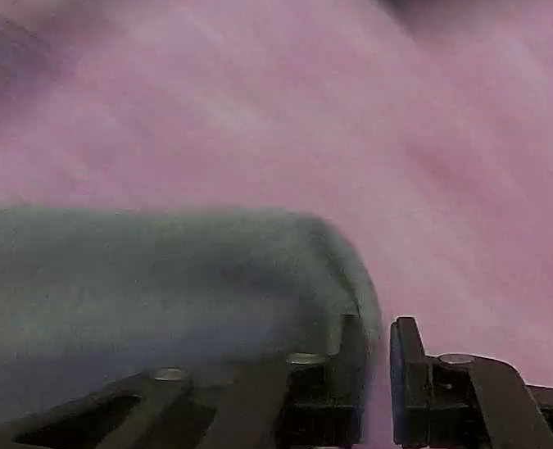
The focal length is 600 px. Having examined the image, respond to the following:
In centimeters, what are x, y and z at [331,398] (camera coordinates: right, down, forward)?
(0.8, 2.8, 9.6)

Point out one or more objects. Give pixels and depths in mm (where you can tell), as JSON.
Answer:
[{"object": "grey pants", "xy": [49, 289]}, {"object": "bedspread", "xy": [541, 151], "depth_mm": 390}]

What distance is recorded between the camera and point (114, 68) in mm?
602

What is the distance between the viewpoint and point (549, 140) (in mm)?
394

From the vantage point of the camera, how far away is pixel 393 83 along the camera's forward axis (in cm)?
47.2

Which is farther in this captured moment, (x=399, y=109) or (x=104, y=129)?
(x=104, y=129)

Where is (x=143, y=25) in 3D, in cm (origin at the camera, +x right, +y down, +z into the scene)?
(-14.8, -21.2, 63.1)

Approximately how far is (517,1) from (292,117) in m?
0.224

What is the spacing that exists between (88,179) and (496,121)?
1.126ft

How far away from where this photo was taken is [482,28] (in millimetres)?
476

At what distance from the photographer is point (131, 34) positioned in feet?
2.067

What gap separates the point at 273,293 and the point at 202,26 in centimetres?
45.9

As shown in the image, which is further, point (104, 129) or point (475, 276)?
point (104, 129)

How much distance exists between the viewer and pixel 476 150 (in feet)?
1.346

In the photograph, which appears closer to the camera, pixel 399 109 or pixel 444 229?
pixel 444 229

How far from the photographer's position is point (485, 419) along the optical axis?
0.077 m

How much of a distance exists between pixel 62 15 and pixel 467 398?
0.672 m

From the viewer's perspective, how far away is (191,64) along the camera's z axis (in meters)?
0.564
